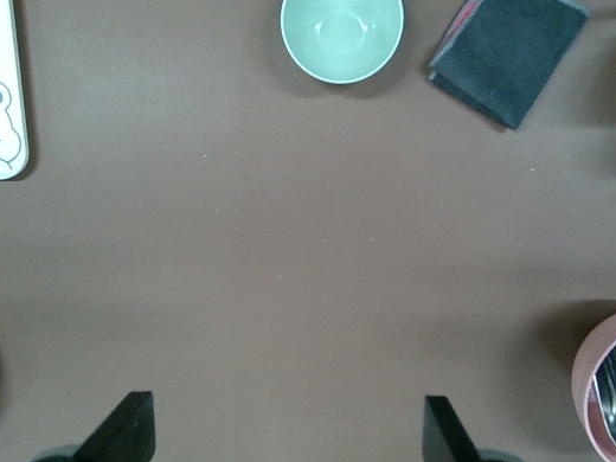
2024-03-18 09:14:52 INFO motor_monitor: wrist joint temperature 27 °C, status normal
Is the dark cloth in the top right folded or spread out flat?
The cloth is folded.
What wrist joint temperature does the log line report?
The log line reports a wrist joint temperature of 27 °C.
Tell me the distance from the camera to the pink bowl @ (596, 359). Give it in cm. Answer in JSON.
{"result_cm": 44.7}
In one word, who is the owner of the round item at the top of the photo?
Unknown
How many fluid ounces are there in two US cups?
There are 16 US fluid ounces in two US cups.
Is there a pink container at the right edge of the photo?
Yes, a pink container is partly visible at the right edge.
Now find how far the pink bowl @ (596, 359) is from the point at (359, 201). Give it in cm. Answer in JSON.
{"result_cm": 29.4}
